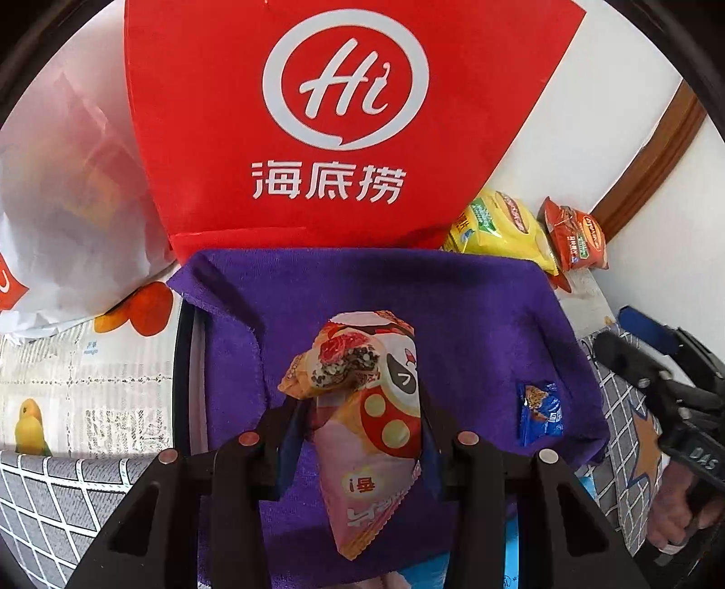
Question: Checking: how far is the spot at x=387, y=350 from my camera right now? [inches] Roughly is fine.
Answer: 4in

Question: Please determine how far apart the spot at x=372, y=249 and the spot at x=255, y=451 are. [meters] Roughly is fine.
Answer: 0.17m

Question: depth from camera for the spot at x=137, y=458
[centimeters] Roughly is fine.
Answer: 12cm

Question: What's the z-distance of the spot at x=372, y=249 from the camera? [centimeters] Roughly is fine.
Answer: 21cm

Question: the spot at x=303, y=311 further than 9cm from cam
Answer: yes

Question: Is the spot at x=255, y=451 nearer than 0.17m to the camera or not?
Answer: yes

